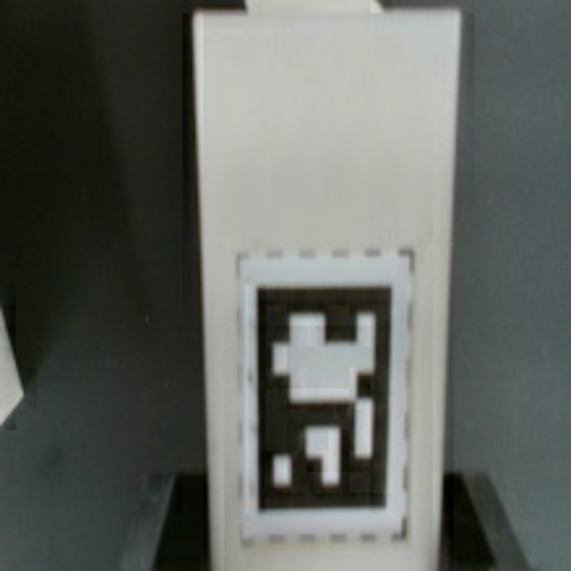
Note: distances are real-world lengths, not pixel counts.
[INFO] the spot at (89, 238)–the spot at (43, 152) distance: 18 millimeters
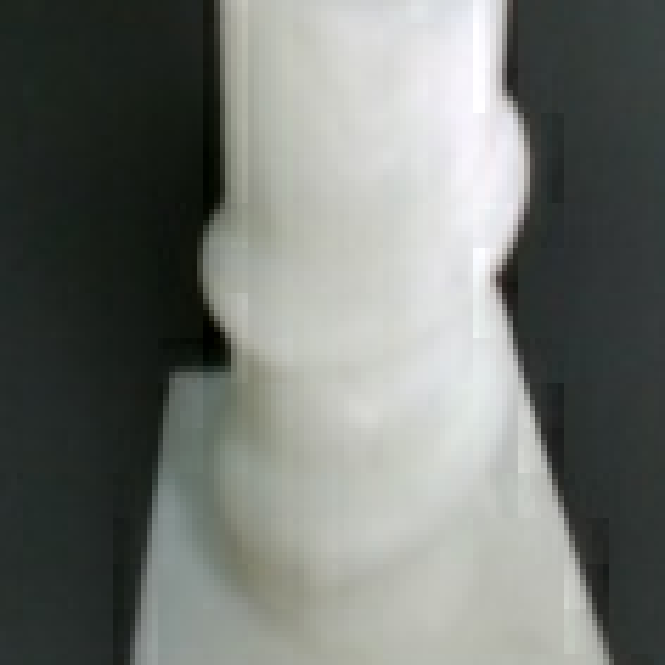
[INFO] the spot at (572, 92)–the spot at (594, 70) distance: 3 millimeters
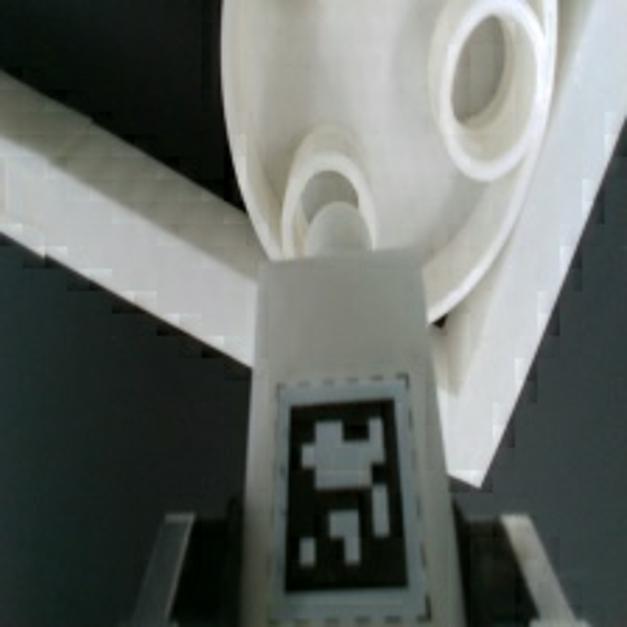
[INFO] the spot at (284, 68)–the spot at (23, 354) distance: 147 millimeters
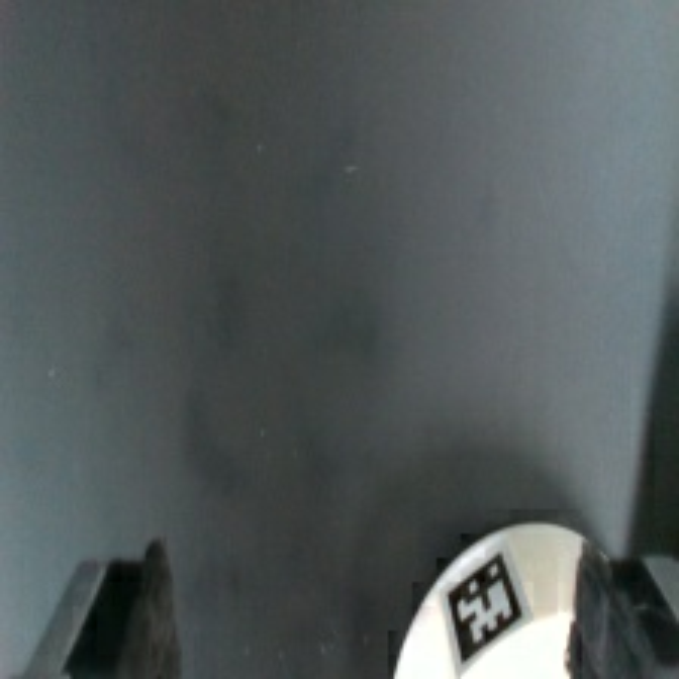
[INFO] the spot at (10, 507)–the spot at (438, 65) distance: 166 millimeters
